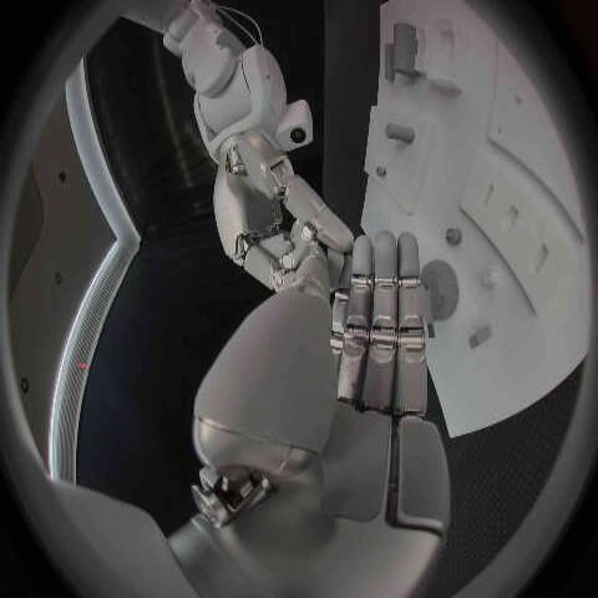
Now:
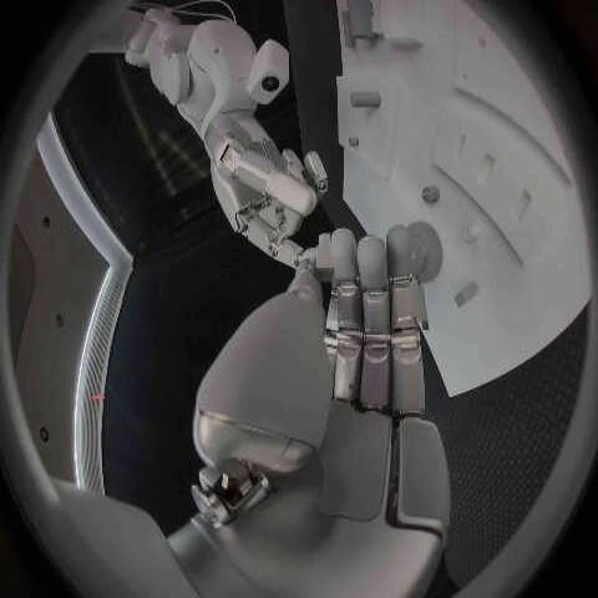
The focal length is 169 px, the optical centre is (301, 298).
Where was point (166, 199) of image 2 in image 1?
[182, 190]
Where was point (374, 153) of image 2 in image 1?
[401, 186]
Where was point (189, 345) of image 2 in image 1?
[185, 340]
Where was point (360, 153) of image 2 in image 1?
[386, 184]
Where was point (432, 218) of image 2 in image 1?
[453, 259]
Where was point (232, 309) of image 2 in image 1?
[233, 313]
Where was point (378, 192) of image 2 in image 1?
[399, 225]
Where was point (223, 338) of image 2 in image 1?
[220, 340]
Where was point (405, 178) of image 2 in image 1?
[429, 216]
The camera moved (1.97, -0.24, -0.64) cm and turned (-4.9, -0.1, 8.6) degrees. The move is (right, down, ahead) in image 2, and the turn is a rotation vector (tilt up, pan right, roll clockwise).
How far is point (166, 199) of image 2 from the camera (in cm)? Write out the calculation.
In image 1: (182, 190)
Lens distortion: too large to triangulate
Depth: about 113.1 cm
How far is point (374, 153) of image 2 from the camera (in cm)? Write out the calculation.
In image 1: (401, 186)
Lens distortion: too large to triangulate
Depth: about 19.8 cm
